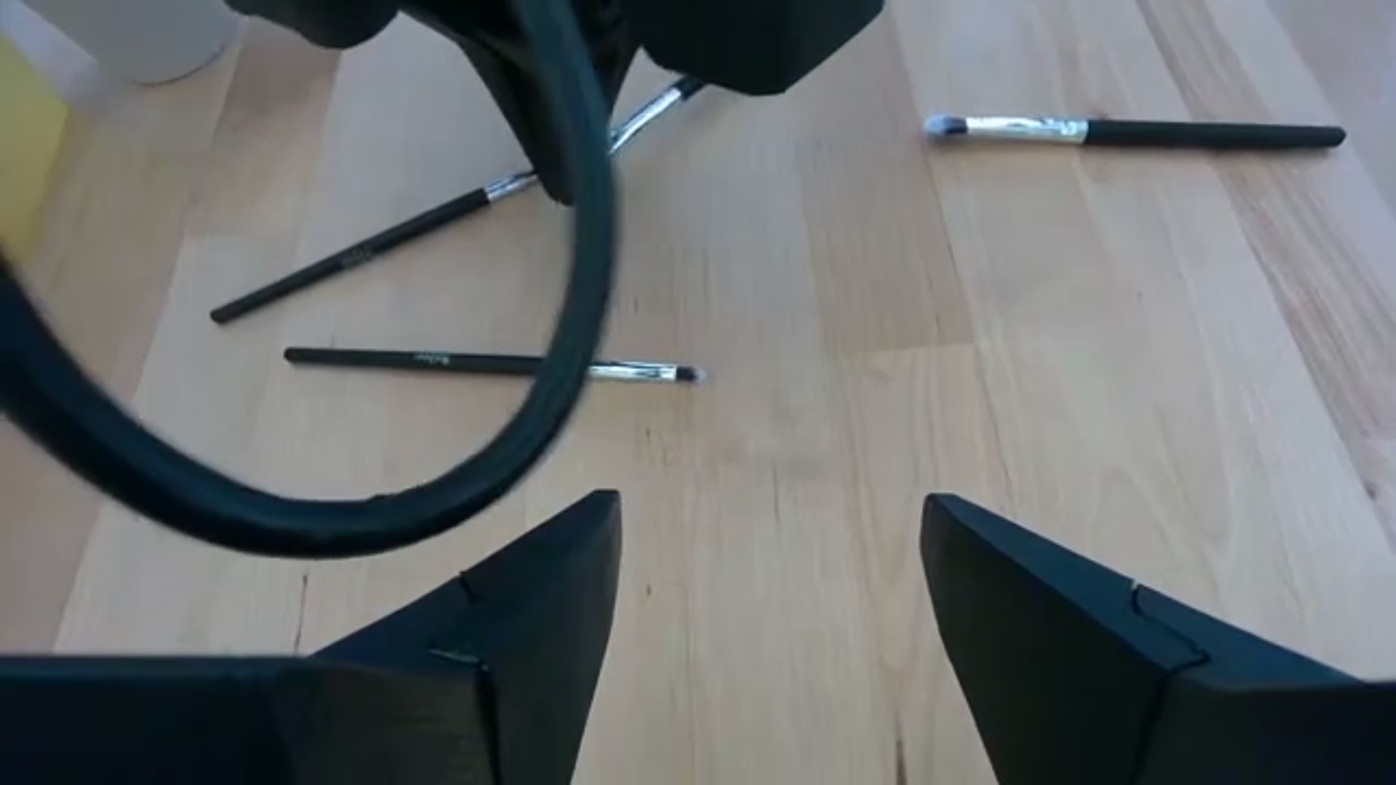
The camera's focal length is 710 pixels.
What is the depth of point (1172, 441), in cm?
20.2
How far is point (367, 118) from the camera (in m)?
0.28
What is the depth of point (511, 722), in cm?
6.4
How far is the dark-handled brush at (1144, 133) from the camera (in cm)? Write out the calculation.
Real span ≈ 13.7 cm
Endpoints: (925, 128), (1342, 139)
Apparent span = √((1342 - 925)² + (139 - 128)²) = 417 px
Distance = focal length · real span / apparent span = 710 · 13.7 / 417 = 23.3 cm
